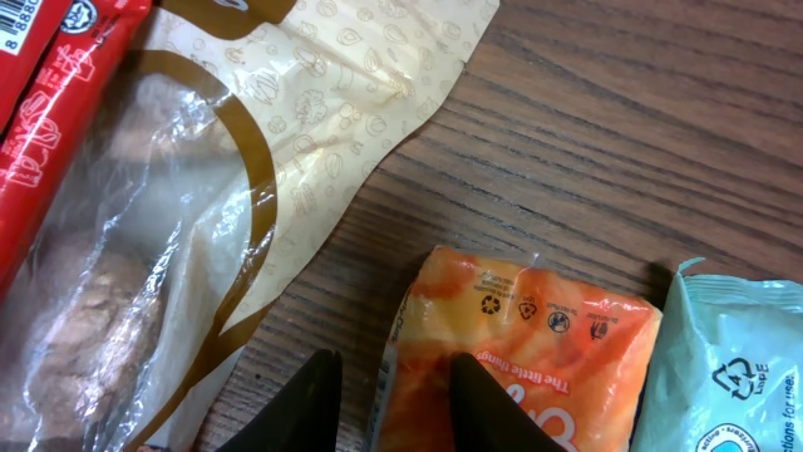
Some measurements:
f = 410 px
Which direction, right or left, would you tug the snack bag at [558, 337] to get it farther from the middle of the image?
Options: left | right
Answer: right
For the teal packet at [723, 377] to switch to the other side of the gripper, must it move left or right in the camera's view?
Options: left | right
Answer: left
